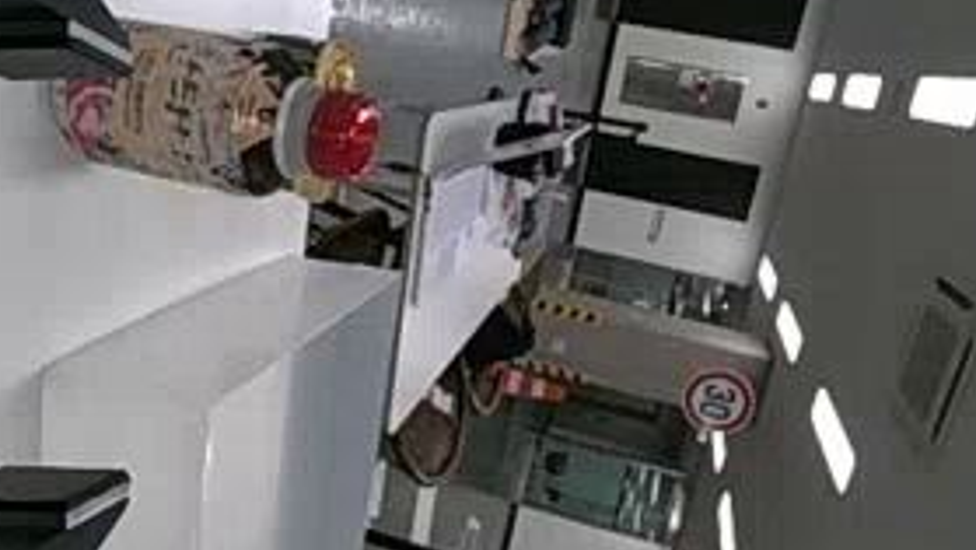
1. Let me know the depth of the red cap.
A. 45.7 cm
B. 70.4 cm
C. 29.7 cm
D. 19.3 cm
C. 29.7 cm
2. How wide is the red cap, so I know how far to open the claw?
A. 2.7 cm
B. 0.6 cm
C. 1.3 cm
D. 0.3 cm
A. 2.7 cm
